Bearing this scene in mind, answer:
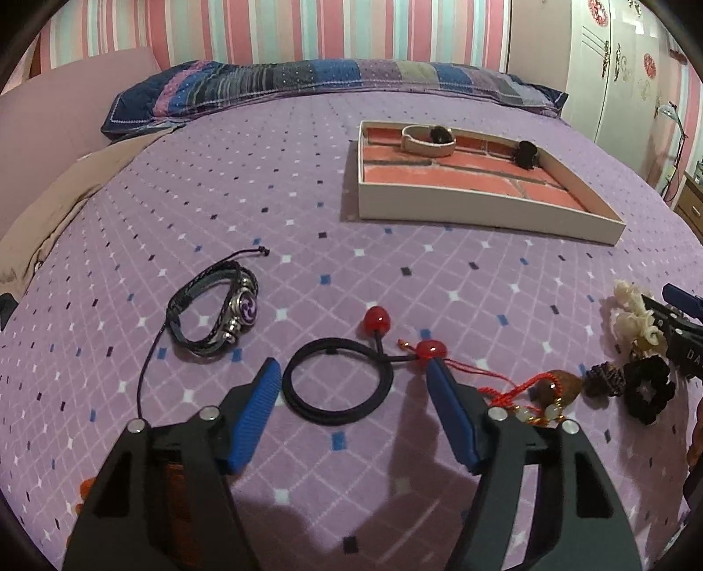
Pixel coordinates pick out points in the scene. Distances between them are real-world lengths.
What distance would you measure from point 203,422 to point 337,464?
0.067 m

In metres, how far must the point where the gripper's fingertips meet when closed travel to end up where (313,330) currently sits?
0.032

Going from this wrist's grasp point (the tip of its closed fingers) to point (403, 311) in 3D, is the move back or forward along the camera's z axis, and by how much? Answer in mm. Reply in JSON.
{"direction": "forward", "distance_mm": 29}

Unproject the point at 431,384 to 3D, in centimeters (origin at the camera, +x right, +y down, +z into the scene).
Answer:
(3.3, 4.0, 10.5)

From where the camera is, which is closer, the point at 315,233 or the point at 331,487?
the point at 331,487

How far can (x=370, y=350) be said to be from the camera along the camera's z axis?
13.9cm

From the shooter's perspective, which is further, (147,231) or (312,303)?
(147,231)

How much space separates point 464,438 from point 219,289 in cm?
17.0

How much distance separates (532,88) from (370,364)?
1.713 meters

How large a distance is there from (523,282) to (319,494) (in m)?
0.191

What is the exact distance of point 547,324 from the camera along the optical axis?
0.489 ft

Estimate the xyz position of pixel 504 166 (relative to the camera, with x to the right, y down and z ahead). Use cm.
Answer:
(23.2, -18.5, 33.4)

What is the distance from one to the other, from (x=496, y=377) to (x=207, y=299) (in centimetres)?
18.6

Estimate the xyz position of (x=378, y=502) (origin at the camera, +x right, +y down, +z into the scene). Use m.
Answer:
(0.012, 0.093, 0.090)

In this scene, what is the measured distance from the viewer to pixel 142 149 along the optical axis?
1.689 ft

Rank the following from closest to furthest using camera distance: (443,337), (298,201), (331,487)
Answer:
(331,487)
(443,337)
(298,201)

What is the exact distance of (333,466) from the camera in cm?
10.2

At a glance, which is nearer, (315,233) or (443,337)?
(443,337)

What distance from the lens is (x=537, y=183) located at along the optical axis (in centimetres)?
30.6

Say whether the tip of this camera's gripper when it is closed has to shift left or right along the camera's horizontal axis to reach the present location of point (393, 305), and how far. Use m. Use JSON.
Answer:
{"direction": "right", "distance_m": 0.025}

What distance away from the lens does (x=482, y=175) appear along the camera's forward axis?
304mm

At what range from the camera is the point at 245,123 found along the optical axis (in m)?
0.531

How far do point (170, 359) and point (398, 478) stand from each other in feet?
0.468

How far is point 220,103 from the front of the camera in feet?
2.469

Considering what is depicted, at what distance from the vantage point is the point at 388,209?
0.717 ft

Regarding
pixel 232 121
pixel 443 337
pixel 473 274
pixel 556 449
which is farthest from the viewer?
pixel 232 121

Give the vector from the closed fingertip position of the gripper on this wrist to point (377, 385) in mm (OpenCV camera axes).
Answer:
(13, 14, -2)
